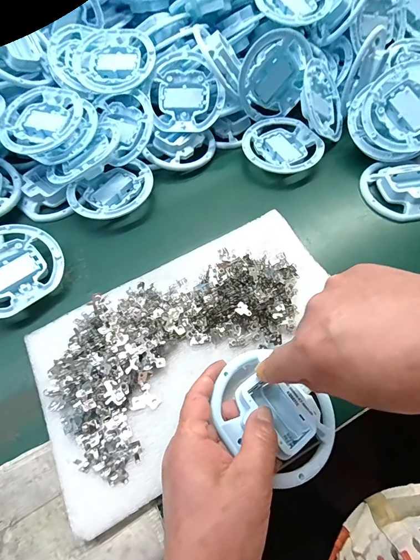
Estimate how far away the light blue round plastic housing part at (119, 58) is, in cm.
42.0
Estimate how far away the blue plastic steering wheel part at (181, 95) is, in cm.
42.0
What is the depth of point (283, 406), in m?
0.246
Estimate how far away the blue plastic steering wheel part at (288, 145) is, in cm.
43.0
